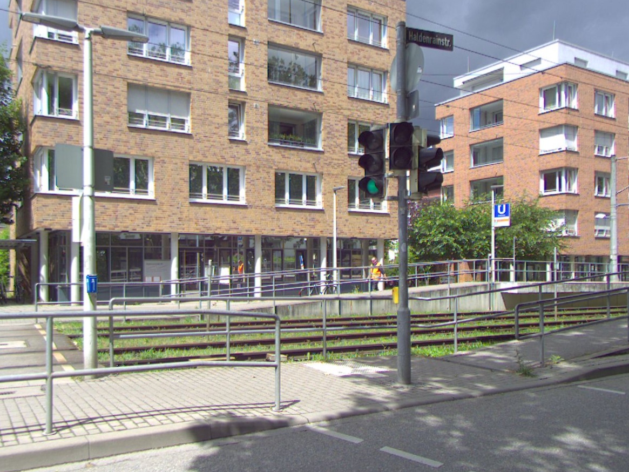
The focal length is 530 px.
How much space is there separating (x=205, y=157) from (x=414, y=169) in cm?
1740

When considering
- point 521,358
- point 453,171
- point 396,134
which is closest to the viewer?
point 396,134

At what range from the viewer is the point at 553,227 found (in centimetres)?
3463

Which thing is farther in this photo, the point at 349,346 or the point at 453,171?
the point at 453,171

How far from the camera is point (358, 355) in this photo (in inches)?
332

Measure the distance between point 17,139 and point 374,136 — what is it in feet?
67.3

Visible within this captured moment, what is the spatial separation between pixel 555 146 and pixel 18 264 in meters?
34.6

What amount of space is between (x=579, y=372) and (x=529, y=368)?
25.5 inches

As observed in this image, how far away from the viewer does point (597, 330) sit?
34.2 feet

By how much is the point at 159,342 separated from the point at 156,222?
41.6 ft

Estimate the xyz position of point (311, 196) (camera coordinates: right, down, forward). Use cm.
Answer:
(-22, -183, 2610)

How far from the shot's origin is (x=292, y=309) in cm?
1646

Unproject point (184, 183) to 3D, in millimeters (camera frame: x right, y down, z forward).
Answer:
(-5466, -2090, 21884)

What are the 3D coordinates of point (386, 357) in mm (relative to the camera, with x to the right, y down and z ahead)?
(1063, 1748, 8093)

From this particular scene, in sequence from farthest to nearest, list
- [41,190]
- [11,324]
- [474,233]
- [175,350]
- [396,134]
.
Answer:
1. [474,233]
2. [41,190]
3. [11,324]
4. [175,350]
5. [396,134]

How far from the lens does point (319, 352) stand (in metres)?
8.10

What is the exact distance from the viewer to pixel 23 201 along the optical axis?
69.2ft

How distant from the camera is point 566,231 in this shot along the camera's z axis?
3519cm

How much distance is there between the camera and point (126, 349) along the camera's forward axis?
832cm

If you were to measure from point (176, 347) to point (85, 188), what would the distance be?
394 centimetres

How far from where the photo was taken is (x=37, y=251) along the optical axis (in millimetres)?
22004

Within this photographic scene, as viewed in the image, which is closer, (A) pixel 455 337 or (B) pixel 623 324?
(B) pixel 623 324

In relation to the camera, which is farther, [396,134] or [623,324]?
[623,324]
